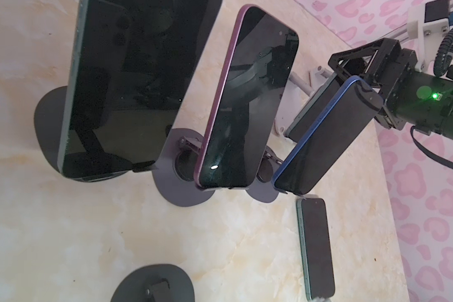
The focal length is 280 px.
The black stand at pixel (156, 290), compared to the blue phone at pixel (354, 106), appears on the left side in the image.
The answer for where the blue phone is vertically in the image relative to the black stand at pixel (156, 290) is up.
